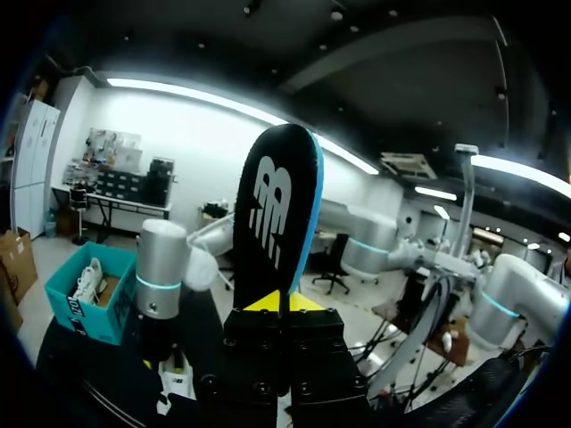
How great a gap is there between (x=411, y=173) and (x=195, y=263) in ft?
14.868

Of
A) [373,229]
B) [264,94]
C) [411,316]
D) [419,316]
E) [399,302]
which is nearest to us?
[373,229]

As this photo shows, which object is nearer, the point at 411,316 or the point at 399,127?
the point at 411,316

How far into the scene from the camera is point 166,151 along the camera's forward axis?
2.412 m

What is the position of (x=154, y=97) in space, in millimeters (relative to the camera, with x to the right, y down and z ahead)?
(-2212, -2044, 2089)

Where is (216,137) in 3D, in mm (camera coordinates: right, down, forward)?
(-1162, -1352, 2779)

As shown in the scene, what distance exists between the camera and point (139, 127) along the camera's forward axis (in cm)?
208.5

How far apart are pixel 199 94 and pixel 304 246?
117.78 inches

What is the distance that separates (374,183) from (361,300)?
3.393 meters

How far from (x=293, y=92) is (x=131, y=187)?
2.819 metres

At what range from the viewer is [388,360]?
1.949ft

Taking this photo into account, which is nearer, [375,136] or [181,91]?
[181,91]

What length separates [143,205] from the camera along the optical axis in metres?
2.026

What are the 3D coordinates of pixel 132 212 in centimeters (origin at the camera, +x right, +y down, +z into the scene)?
(-252.6, -10.4, 233.9)

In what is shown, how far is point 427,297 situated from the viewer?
552mm

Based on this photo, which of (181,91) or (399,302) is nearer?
(399,302)

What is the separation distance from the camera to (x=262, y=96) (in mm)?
2659

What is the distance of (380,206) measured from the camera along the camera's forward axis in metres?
4.685

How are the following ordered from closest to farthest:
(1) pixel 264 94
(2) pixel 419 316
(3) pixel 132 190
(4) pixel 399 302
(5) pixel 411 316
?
(2) pixel 419 316, (5) pixel 411 316, (4) pixel 399 302, (3) pixel 132 190, (1) pixel 264 94

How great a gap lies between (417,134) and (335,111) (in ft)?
5.664

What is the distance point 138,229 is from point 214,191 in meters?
1.513

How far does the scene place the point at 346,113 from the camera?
319.5cm

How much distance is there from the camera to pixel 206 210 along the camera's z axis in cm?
263.7
